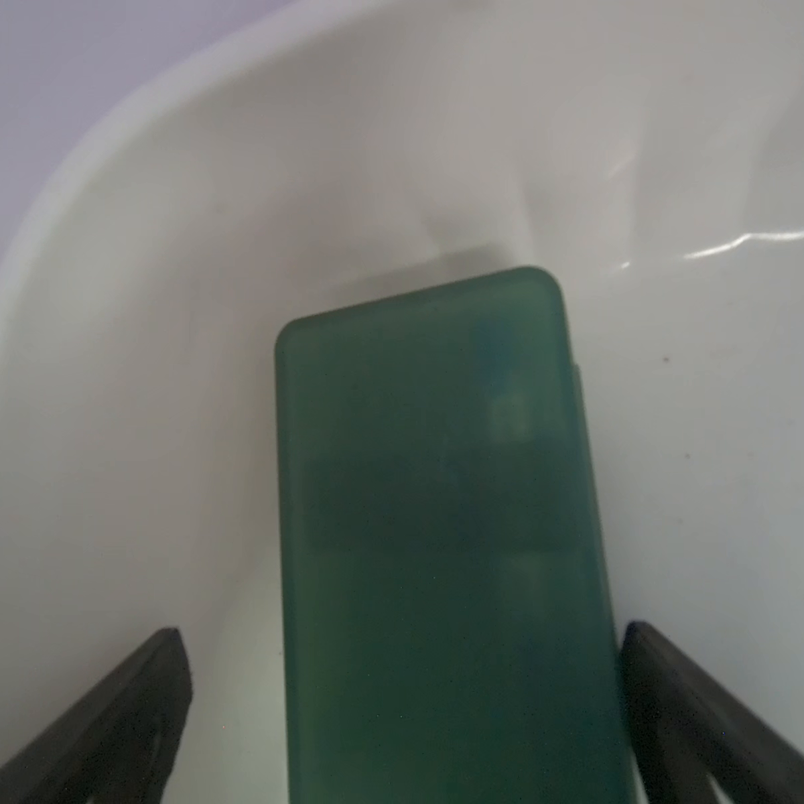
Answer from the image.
[request] how far is the green case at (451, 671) off the gripper centerline, left or right, in mm?
[reply] About 10 mm to the right, I think.
[request] Estimate how far from the lens the green case is. [mm]
[reply] Looks like 84 mm.
